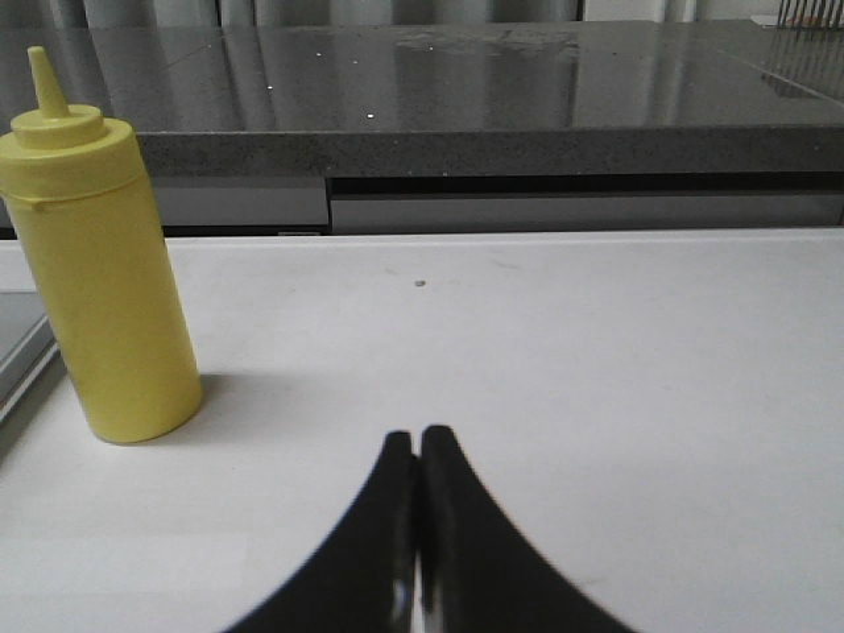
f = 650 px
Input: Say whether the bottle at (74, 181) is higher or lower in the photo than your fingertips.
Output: higher
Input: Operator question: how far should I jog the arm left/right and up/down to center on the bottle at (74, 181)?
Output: 15.1 centimetres left, 2.1 centimetres up
